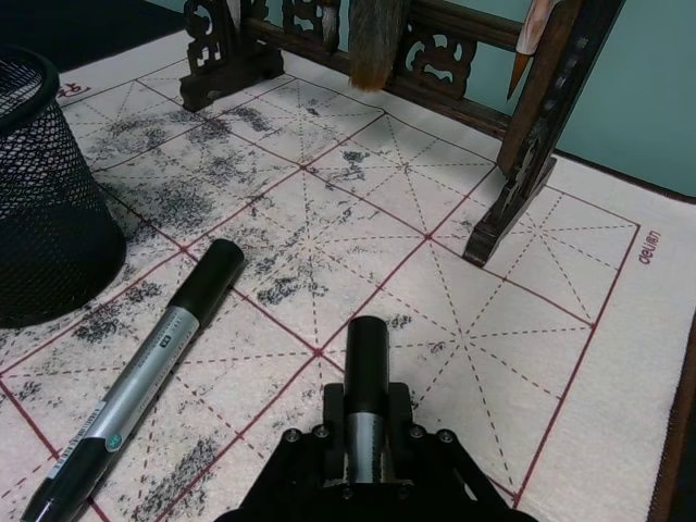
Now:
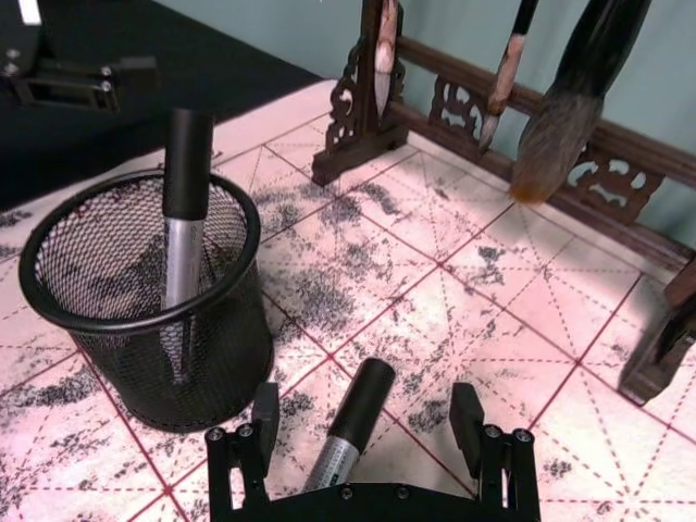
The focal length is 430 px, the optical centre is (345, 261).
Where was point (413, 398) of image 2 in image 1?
[264, 278]
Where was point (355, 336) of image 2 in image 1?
[210, 231]
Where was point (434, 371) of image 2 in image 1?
[287, 254]
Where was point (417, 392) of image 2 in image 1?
[268, 272]
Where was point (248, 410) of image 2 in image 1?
[93, 301]
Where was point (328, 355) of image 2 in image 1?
[181, 248]
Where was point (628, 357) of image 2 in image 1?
[473, 228]
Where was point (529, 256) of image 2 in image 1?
[392, 156]
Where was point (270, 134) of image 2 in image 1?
[143, 70]
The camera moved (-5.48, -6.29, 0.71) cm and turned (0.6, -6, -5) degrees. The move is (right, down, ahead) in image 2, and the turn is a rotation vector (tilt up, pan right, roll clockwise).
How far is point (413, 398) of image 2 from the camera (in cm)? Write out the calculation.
Match in image 1: (264, 278)
Lens distortion: small
With the camera's turn undone = (264, 278) rotated by (-0.6, 6, 5) degrees = (308, 277)
Disparity in y = 277 - 398 = -121 px
Pixels from centre = 277 - 261 = 16 px
Depth = (focal length × move down - pixels from centre × move ahead) / disparity = (430 × (-6.29) - 16 × 0.71) / (-121) = (-2704.7 - 11.36) / (-121) = -2716.06 / (-121) = 22.4 cm
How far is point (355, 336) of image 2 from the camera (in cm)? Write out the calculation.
Match in image 1: (210, 231)
Lens distortion: small
With the camera's turn undone = (210, 231) rotated by (-0.6, 6, 5) degrees = (261, 227)
Disparity in y = 227 - 336 = -109 px
Pixels from centre = 227 - 261 = -34 px
Depth = (focal length × move down - pixels from centre × move ahead) / disparity = (430 × (-6.29) - (-34) × 0.71) / (-109) = (-2704.7 - (-24.14)) / (-109) = -2680.56 / (-109) = 24.6 cm
